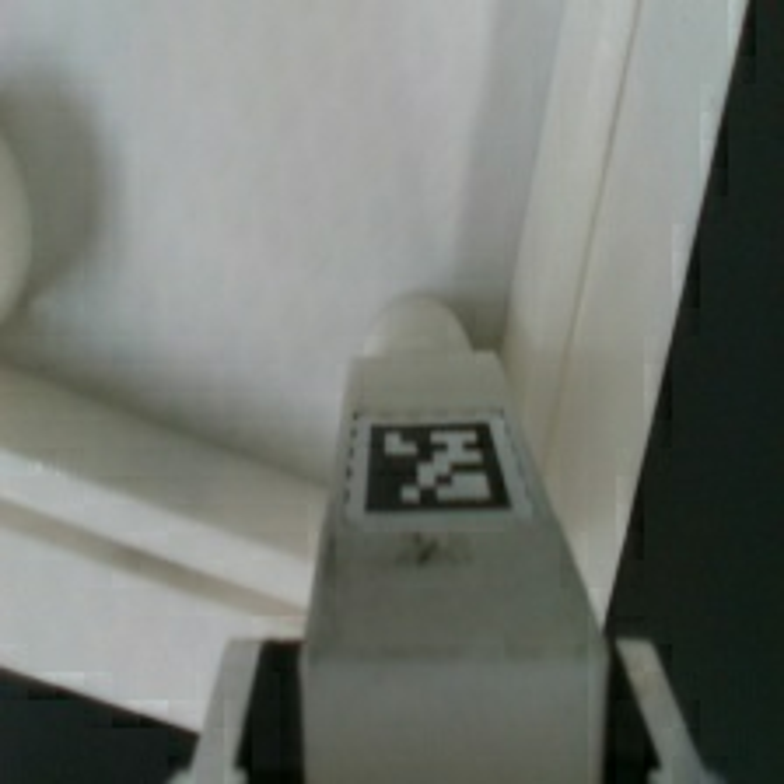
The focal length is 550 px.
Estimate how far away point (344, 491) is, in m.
0.078
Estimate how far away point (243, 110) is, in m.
0.128
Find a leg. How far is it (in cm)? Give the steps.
Pixel: (439, 526)
Edge pixels: (323, 542), (565, 542)
Apparent size = 565 - 323 = 242 px
Physical size ~ 3.0 cm
Distance from the camera = focal length * physical size / apparent size = 550 * 3.0 / 242 = 6.8 cm
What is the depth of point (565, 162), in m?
0.113
